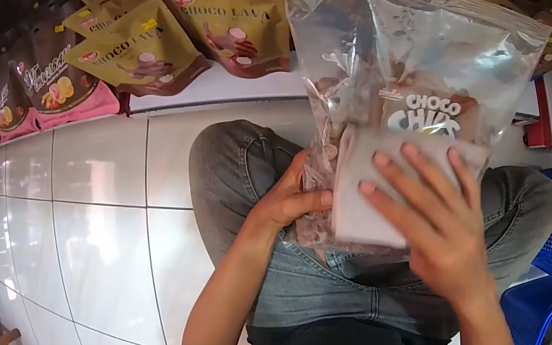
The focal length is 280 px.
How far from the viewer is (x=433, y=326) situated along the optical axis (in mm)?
366

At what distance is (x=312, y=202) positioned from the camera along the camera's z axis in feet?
0.957

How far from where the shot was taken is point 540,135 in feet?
1.448

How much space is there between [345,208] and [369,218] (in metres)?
0.022

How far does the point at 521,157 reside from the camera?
0.499 metres

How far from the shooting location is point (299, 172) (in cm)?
34.8

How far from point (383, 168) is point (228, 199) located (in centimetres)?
24.4

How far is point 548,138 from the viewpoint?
0.427 m

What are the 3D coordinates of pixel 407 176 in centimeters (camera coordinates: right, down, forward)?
(11.2, 0.2, 22.1)

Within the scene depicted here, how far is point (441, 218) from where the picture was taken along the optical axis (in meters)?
0.203

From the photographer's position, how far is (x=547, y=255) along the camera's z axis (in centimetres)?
36.0

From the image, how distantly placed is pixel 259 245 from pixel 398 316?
9.90 inches

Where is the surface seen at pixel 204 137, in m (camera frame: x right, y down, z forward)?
(-0.113, -0.055, 0.426)

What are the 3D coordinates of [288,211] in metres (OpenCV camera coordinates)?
(0.014, 0.045, 0.321)

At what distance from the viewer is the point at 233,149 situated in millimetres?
412

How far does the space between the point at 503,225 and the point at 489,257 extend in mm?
57

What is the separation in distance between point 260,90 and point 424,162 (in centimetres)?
31.9

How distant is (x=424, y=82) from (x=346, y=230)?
155 millimetres
